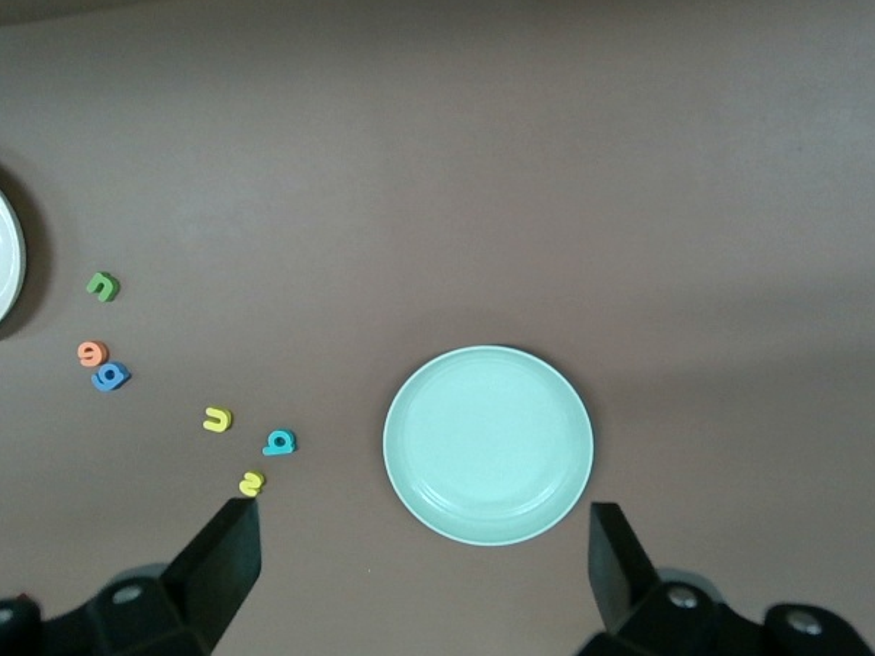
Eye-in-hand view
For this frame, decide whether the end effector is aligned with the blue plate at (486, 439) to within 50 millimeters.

no

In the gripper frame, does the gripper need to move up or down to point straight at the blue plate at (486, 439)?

Move down.

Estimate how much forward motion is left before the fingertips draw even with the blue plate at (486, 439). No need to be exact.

37 centimeters or so.

